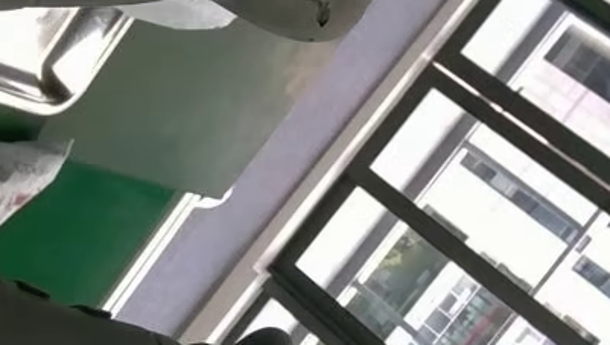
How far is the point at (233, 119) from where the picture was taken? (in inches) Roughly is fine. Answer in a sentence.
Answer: The z-distance from the camera to the point at (233, 119) is 26 in.
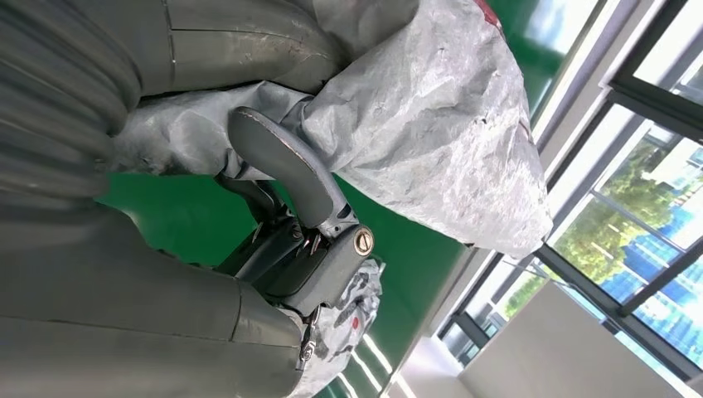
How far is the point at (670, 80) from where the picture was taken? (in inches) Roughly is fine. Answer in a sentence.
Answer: The z-distance from the camera to the point at (670, 80) is 85 in.
